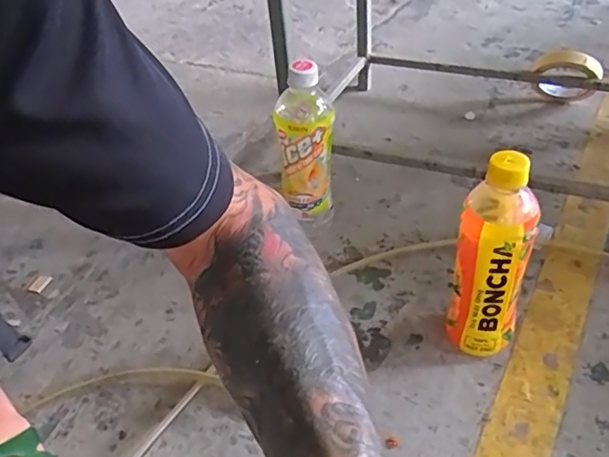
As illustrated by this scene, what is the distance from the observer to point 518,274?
0.47 metres

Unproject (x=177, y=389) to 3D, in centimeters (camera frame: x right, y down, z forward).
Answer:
(-12.0, 15.3, 53.2)

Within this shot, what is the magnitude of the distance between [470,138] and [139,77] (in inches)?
25.80

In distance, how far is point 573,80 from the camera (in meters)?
0.81

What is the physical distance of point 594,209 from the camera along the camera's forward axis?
2.183 feet

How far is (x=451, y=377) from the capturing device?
1.688 ft

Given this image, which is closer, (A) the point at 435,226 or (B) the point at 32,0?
(B) the point at 32,0

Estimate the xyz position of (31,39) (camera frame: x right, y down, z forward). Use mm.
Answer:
(-98, -68, 209)

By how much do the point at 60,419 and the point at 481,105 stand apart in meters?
0.73

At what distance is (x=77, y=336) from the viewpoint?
59.2 cm

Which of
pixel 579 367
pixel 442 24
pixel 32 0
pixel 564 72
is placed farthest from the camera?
pixel 442 24

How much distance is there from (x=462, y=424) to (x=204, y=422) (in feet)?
0.75

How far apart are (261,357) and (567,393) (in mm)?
360

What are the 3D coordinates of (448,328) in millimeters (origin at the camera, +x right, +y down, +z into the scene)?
(141, 98, 535)

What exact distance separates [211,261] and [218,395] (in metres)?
0.27

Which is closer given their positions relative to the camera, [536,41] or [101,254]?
[101,254]

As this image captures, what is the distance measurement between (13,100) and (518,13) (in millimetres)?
1112

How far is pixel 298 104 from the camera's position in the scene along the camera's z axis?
62.1cm

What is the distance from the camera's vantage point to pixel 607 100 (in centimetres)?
83.2

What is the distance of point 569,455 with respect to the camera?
1.456ft

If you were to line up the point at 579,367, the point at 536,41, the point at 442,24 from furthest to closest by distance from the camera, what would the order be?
the point at 442,24
the point at 536,41
the point at 579,367

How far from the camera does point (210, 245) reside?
29.7 centimetres
